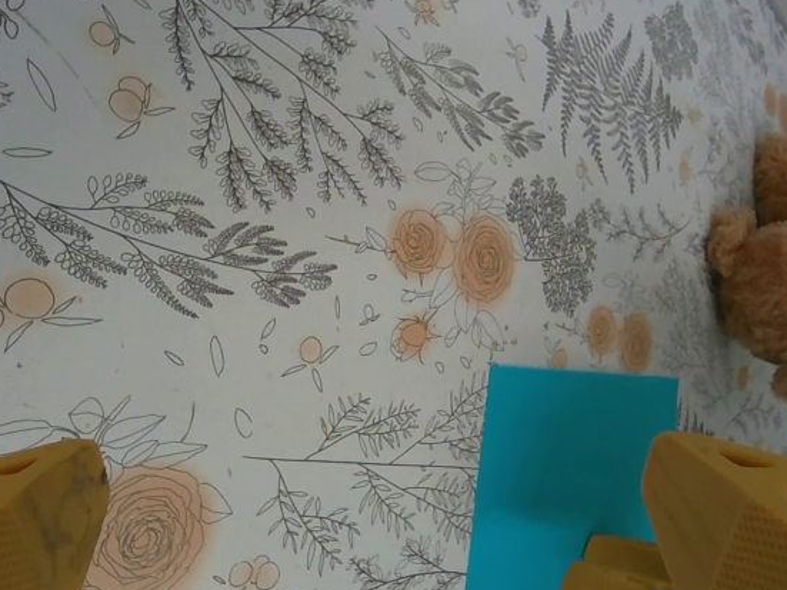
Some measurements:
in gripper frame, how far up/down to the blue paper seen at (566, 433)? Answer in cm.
Shift 14 cm down.
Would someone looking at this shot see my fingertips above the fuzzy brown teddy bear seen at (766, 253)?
No.
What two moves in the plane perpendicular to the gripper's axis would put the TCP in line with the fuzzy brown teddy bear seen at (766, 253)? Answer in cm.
Move 27 cm right and 9 cm down.
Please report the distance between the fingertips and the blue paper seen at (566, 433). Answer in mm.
Around 235 mm, I'd say.
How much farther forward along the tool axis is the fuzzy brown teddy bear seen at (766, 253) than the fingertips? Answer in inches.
I'd say 11 in.
